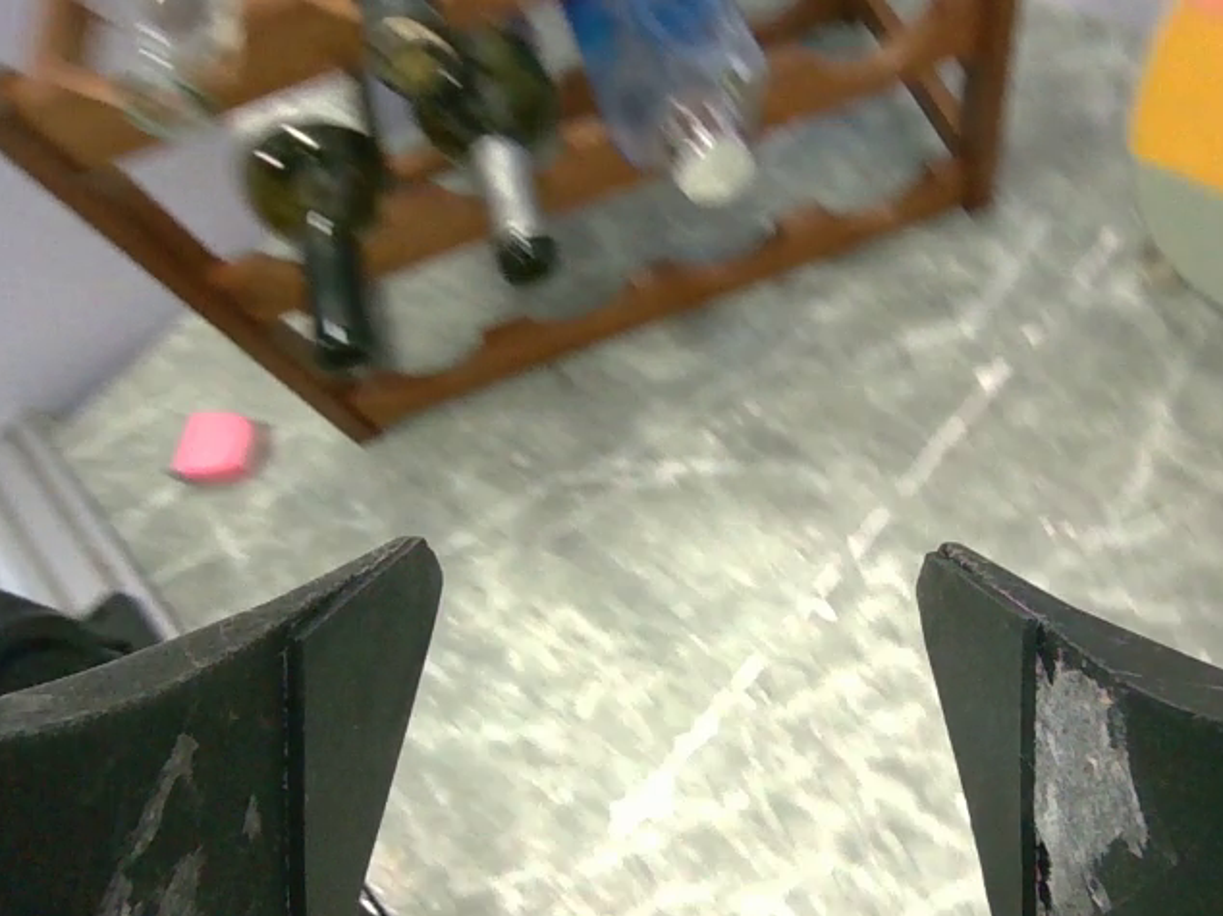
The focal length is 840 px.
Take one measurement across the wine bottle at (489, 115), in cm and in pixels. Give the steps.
Physical size ≈ 6.9 cm
Opposite edges: (438, 149), (550, 77)
Size in the image = sqrt((550 - 438)^2 + (149 - 77)^2) = 133 px
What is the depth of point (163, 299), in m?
0.624
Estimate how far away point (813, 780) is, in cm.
39.6
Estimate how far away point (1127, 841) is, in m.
0.076
